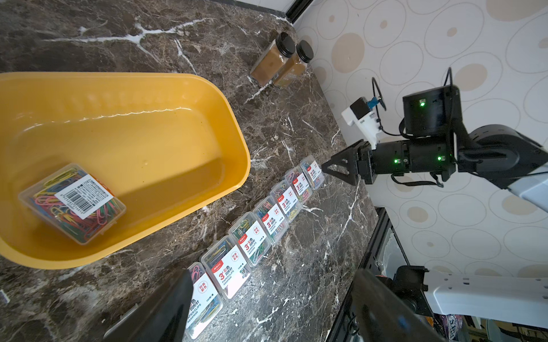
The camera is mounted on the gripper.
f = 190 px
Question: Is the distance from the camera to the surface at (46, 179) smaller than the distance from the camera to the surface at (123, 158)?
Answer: Yes.

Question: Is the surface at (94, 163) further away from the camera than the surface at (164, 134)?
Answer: No.

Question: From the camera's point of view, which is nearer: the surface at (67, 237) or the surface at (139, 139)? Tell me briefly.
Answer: It looks like the surface at (67, 237) is nearer.

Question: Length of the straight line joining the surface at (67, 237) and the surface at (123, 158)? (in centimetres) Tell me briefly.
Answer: ~9.5 centimetres

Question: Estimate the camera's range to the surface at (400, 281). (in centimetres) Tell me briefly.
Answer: Depth: 42.3 centimetres.

